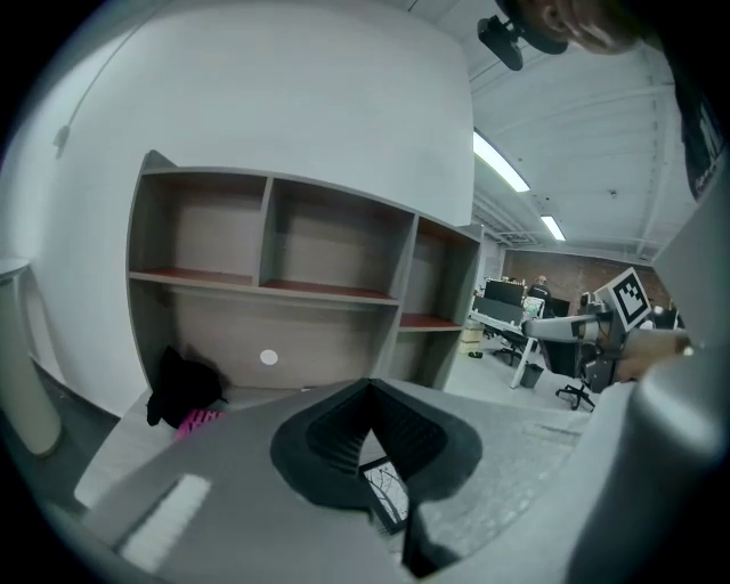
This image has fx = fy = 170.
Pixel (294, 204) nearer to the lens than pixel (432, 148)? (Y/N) Y
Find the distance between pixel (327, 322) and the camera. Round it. 0.47 m
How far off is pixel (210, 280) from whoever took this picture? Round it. 0.26 m
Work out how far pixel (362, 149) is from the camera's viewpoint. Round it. 0.40 m
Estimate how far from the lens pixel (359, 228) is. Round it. 0.45 m
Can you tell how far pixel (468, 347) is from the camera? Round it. 2.54 m
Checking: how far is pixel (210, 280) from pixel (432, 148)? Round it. 0.75 m
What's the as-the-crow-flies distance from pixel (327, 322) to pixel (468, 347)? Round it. 2.86 m
